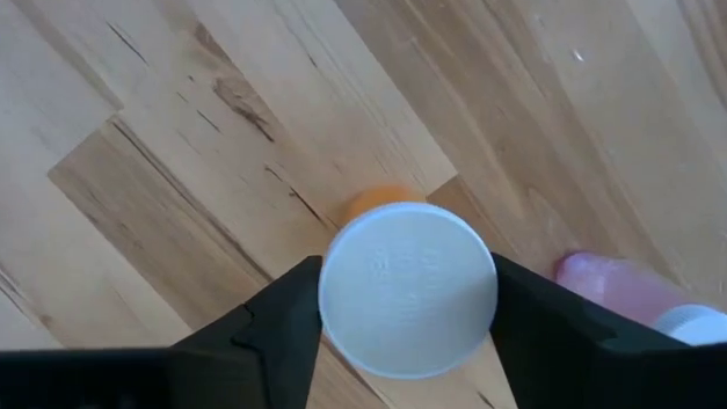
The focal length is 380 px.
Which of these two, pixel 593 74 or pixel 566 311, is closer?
pixel 566 311

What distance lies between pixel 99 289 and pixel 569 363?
18.1cm

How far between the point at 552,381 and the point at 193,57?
15.4cm

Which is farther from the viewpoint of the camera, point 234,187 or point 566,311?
point 234,187

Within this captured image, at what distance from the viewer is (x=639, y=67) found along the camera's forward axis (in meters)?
0.148

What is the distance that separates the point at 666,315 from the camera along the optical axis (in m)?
0.109

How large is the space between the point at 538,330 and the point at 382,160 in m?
0.095

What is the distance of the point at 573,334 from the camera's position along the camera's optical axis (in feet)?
0.206

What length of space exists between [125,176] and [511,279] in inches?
5.90

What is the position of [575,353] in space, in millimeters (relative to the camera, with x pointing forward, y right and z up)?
(62, 36, -25)

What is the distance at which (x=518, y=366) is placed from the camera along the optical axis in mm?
81

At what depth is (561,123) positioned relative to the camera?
15.2cm

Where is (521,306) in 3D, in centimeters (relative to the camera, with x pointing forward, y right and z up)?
(8.0, 3.4, -2.2)

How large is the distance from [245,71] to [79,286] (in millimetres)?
118

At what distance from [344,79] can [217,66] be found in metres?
0.049

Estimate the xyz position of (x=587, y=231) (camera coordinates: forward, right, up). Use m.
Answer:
(0.163, 0.098, -0.012)

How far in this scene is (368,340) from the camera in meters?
0.089

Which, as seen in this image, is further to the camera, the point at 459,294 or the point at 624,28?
the point at 624,28

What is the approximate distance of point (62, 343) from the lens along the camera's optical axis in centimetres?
16.8

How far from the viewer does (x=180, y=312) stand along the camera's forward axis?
166 mm

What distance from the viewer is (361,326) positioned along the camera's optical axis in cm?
8.9
